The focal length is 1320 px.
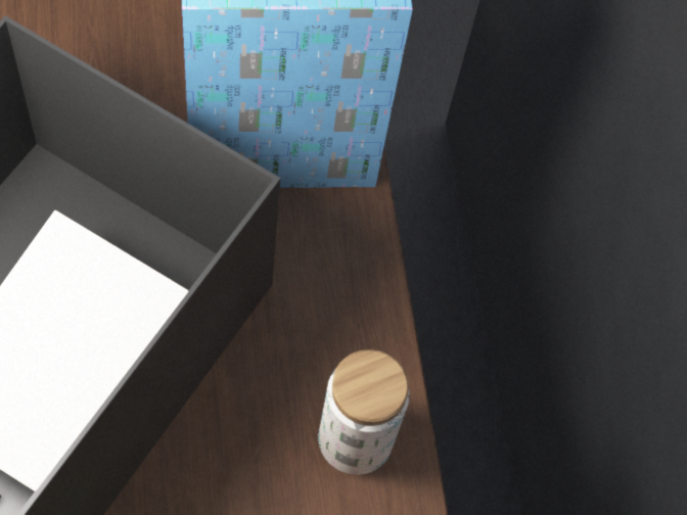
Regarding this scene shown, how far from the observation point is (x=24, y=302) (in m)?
1.20

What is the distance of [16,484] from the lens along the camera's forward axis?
122.6 centimetres

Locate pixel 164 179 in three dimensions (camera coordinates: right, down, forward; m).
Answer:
(-0.173, -0.076, 1.274)

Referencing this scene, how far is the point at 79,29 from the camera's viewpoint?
57.46 inches

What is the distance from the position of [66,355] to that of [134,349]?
6.1 cm

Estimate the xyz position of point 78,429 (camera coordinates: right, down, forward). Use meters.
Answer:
(-0.236, 0.153, 1.172)

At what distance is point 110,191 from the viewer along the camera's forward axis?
4.494 ft

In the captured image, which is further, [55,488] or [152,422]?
[152,422]

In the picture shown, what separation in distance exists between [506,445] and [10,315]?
3.110 feet

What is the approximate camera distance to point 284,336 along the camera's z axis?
1.32m

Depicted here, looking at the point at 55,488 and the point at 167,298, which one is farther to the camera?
the point at 167,298

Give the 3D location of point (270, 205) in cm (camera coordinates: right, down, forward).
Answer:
(-6.4, -4.6, 116.4)

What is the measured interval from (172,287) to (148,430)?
0.13 m

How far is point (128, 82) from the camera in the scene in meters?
1.43

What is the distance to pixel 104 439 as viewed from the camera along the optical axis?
1089 millimetres

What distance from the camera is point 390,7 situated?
3.678 feet

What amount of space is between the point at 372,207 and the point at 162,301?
281mm

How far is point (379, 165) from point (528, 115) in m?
0.40

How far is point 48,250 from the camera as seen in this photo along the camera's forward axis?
48.04 inches

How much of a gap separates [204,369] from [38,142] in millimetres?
315
